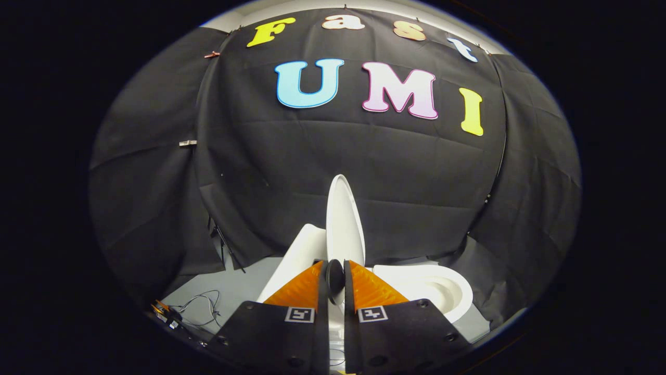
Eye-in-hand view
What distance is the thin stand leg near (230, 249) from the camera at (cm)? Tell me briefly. The thin stand leg near (230, 249) has a depth from the camera of 107.9 centimetres.
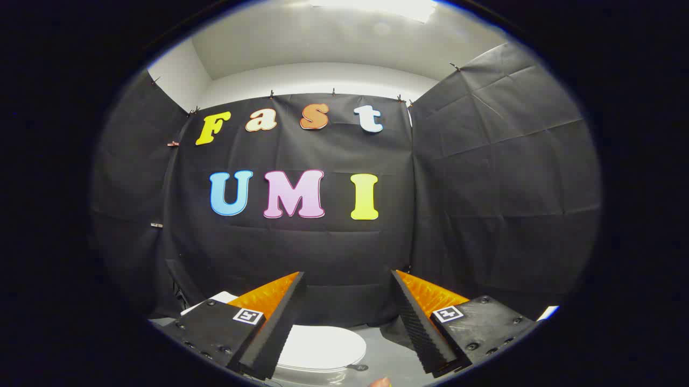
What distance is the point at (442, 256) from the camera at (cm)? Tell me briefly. The point at (442, 256) has a depth from the camera of 81.1 centimetres.
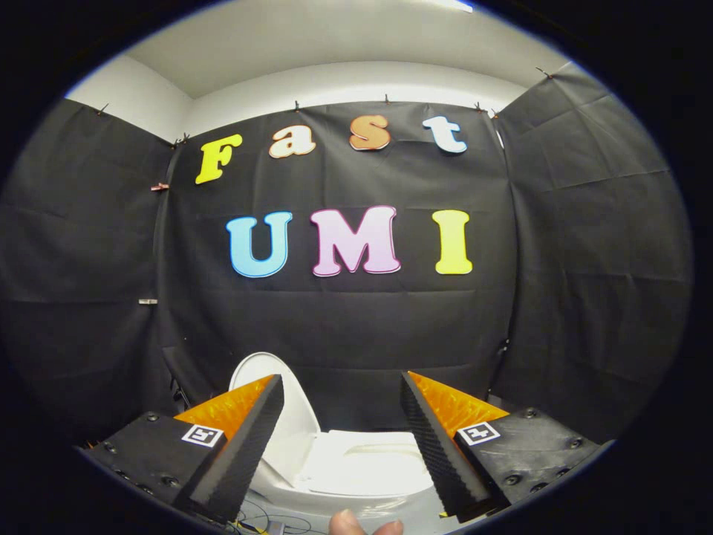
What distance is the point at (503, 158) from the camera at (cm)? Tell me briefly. The point at (503, 158) has a depth from the camera of 91.0 centimetres.
